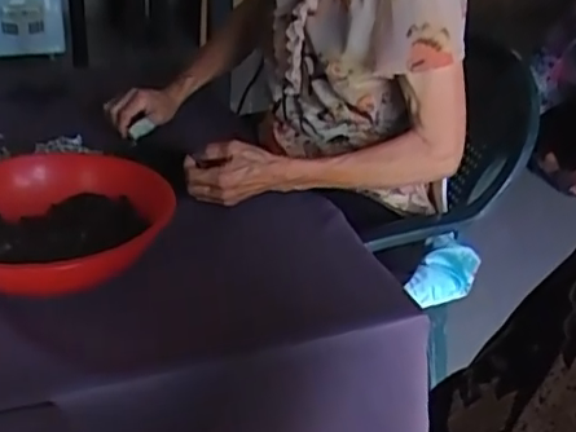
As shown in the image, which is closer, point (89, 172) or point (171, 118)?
point (89, 172)

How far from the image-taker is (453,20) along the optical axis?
832 millimetres

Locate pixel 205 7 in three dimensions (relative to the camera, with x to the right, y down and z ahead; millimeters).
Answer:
(-255, -643, 2214)

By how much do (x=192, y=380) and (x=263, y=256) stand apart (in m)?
0.238

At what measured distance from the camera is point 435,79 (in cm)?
84.4

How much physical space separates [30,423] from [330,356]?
283mm

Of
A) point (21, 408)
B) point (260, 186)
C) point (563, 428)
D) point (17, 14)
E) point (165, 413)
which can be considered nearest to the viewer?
point (563, 428)

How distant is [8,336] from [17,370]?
4.3 cm

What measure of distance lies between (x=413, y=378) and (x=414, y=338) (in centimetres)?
5.6

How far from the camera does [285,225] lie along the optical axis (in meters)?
0.879

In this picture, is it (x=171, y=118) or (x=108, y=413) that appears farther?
(x=171, y=118)

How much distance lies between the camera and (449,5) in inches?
32.21

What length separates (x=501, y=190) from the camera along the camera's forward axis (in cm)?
95.0

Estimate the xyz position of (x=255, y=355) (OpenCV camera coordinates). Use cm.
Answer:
(-3.0, 12.9, 66.6)

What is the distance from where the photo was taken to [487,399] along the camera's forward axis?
361 millimetres

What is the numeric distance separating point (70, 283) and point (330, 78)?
1.362 feet

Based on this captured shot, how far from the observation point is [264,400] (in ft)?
2.329

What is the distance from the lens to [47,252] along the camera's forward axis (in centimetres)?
70.9

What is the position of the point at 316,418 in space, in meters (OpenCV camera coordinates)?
(0.030, 0.211, 0.750)

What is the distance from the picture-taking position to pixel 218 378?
668 mm

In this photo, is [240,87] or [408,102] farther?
[240,87]

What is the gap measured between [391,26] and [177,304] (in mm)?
405

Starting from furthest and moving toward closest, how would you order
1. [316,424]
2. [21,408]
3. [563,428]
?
[316,424], [21,408], [563,428]
